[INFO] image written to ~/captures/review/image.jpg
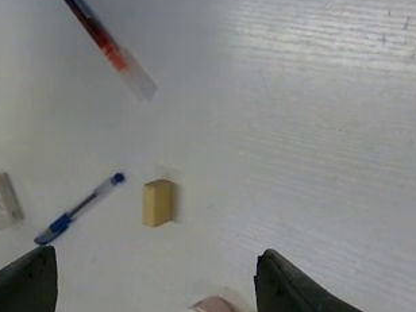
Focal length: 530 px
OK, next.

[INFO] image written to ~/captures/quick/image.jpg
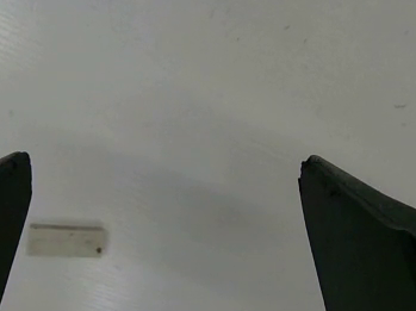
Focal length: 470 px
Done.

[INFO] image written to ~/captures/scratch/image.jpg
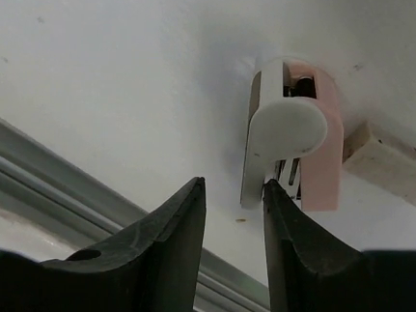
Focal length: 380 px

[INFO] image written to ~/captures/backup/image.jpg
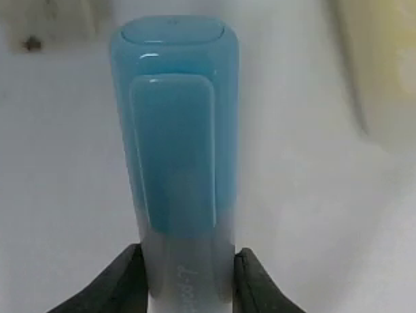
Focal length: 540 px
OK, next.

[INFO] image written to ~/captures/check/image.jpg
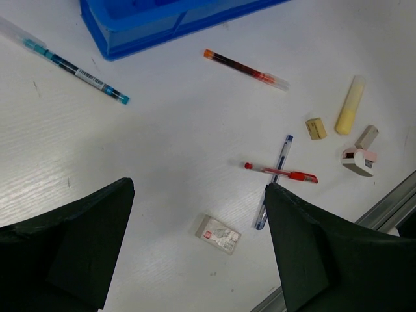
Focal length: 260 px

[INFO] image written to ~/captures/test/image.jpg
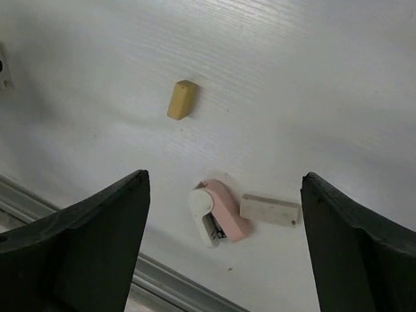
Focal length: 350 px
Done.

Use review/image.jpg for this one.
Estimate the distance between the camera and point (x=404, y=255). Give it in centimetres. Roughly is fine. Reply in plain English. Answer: The range from the camera to point (x=404, y=255) is 31 centimeters.
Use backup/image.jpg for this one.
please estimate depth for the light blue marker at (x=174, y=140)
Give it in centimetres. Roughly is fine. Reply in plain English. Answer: The camera's distance to the light blue marker at (x=174, y=140) comes out to 10 centimeters.
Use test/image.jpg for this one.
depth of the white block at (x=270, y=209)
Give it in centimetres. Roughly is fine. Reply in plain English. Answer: Seen from the camera, the white block at (x=270, y=209) lies at a depth of 32 centimeters.
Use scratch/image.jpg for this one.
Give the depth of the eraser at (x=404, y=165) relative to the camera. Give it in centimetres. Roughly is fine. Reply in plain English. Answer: The depth at the eraser at (x=404, y=165) is 15 centimeters.
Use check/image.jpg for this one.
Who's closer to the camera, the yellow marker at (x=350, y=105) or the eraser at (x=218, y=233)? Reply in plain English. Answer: Checking the yellow marker at (x=350, y=105) against the eraser at (x=218, y=233), the one with less depth is the eraser.
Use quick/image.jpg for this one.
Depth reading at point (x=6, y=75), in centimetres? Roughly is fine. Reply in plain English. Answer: In camera coordinates, point (x=6, y=75) has a depth of 32 centimeters.
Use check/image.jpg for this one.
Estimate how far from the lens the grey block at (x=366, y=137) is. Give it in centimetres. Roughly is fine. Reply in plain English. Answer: Relative to the camera, the grey block at (x=366, y=137) sits at a depth of 45 centimeters.
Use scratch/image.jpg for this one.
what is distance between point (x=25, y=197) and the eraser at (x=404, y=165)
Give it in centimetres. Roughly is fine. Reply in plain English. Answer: The distance separating point (x=25, y=197) and the eraser at (x=404, y=165) is roughly 20 centimeters.
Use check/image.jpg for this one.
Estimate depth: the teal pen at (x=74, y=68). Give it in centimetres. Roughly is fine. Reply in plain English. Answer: The camera's distance to the teal pen at (x=74, y=68) comes out to 27 centimeters.
